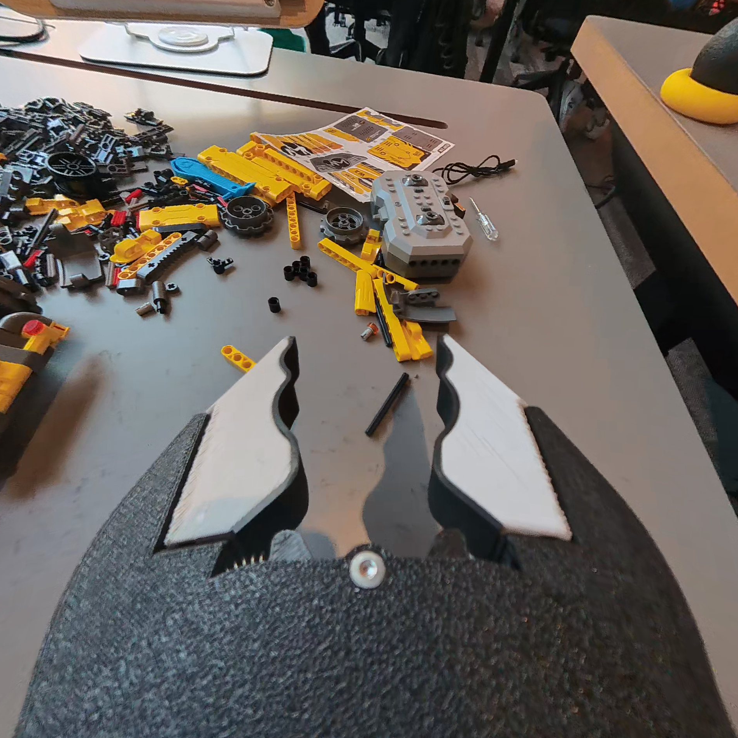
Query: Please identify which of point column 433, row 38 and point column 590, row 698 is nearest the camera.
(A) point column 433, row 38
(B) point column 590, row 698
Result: B
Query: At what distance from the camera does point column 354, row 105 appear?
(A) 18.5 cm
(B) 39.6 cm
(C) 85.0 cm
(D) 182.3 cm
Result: B
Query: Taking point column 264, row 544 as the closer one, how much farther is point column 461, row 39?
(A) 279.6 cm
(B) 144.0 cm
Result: B
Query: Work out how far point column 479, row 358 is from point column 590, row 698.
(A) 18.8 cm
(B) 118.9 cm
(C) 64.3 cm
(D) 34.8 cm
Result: A
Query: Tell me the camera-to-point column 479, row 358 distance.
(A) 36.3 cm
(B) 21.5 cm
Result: B
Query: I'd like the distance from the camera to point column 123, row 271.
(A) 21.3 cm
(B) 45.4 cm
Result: A
